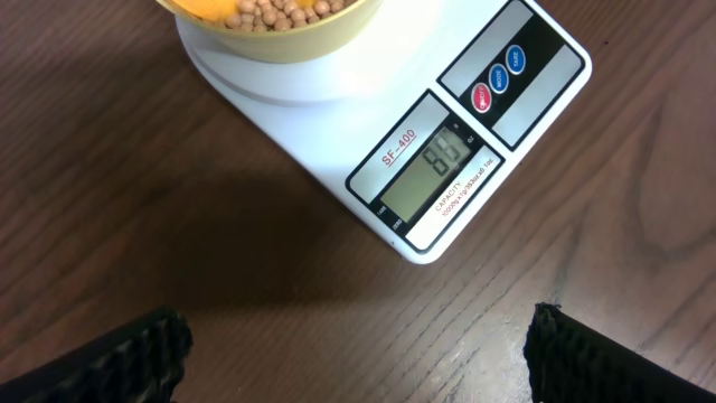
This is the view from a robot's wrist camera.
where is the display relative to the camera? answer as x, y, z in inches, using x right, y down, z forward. (1.5, -0.7, 7.3)
